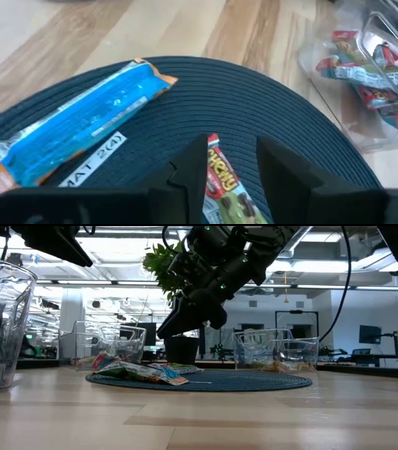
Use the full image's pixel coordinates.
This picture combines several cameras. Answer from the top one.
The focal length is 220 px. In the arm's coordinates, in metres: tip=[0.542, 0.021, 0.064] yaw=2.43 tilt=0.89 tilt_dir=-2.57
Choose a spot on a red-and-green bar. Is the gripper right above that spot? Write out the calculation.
Red-and-green bar: pixel (224, 180)
Spot straight below the gripper: (196, 171)
Offset right in the image ≈ 0.017 m
Offset up in the image ≈ -0.009 m
Image right, in the arm's axes = (cos(yaw), sin(yaw)) = (cos(2.43), sin(2.43)) = (-0.757, 0.653)
Image up, in the arm's axes = (-sin(yaw), cos(yaw)) = (-0.653, -0.757)
Move = offset right × image right + offset up × image up = 0.017 × (-0.757, 0.653) + (-0.009) × (-0.653, -0.757) = (-0.007, 0.018) m
Goal = tip + move = (0.542, 0.021) + (-0.007, 0.018) = (0.535, 0.039) m
Distance to move = √((-0.007)² + 0.018²) = 0.019 m
Lined up (within 0.02 m)? 0.019 < 0.02, so yes
